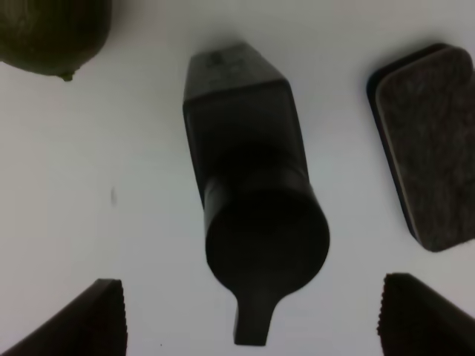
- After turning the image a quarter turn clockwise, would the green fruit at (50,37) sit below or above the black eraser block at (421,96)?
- above
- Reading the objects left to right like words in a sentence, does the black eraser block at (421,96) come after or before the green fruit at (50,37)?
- after
